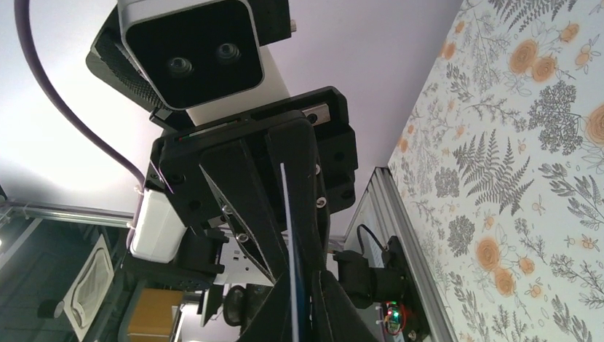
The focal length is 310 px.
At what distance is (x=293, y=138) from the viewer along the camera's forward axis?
13.6 cm

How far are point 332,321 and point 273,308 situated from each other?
0.045 ft

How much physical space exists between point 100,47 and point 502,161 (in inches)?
17.10

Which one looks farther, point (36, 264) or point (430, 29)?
point (36, 264)

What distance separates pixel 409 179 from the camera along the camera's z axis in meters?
0.624

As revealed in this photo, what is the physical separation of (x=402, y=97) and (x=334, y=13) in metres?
0.232

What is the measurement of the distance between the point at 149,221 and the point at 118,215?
1.997 ft

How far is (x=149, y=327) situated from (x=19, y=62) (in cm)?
369.6

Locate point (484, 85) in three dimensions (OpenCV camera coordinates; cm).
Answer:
(26.4, -12.4, 44.6)

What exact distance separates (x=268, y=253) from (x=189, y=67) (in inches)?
2.99

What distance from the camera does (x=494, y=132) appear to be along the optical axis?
41.4 cm

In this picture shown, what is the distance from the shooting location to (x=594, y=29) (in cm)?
30.4

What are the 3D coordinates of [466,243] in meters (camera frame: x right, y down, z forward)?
(0.233, 0.102, 0.436)

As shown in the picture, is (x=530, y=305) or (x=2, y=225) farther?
(x=2, y=225)

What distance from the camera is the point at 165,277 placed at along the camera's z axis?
1.454 ft

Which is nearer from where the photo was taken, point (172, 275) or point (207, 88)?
point (207, 88)

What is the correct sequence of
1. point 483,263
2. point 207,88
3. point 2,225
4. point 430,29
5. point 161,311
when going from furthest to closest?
point 161,311
point 2,225
point 430,29
point 483,263
point 207,88

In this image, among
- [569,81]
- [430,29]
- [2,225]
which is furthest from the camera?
[2,225]

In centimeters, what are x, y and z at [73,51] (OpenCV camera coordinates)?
(-43.2, -22.6, 59.2)

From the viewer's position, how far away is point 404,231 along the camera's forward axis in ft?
2.008

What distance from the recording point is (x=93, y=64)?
0.645 ft

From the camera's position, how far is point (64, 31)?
1.874ft

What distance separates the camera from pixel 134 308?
3.702 metres
